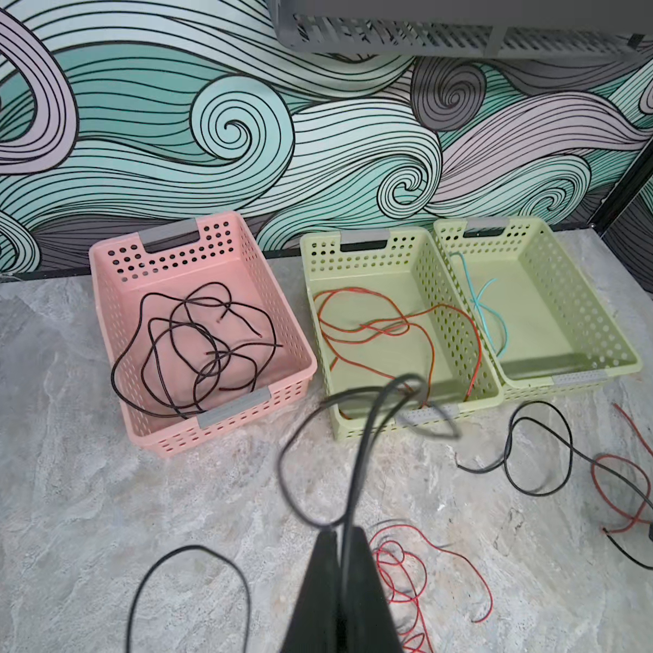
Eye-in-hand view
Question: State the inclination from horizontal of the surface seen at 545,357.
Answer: 2°.

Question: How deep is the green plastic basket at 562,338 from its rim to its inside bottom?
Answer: 8 cm.

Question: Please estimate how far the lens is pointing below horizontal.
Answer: 54°.

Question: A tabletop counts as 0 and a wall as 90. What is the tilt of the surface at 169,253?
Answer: 81°.

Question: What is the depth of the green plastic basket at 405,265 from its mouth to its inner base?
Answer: 8 cm.

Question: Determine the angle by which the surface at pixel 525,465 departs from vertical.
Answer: 90°.

